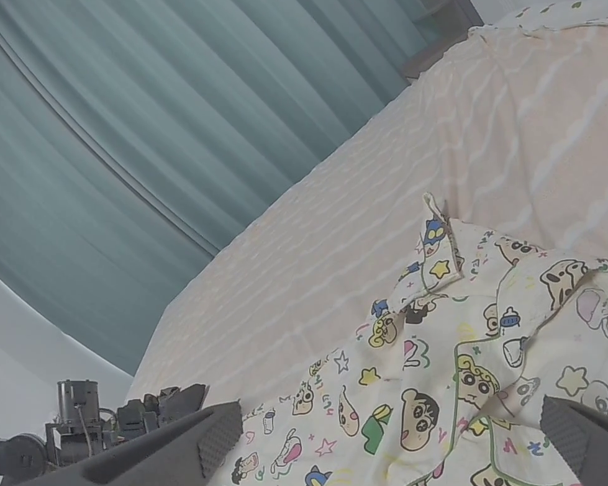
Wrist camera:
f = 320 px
- Give me the depth of point (121,110).
- 1.52 meters
- Which sits in front relative to the camera, point (280,99) or point (324,453)?
- point (324,453)
- Would point (190,202) be farther from the viewpoint than point (467,171)? Answer yes or no.
- yes
- Relative to the camera, is point (140,176) nearer than point (471,156)? Answer yes or no.
- no
- What distance is there between point (140,176) and point (121,110)?
- 0.36 meters
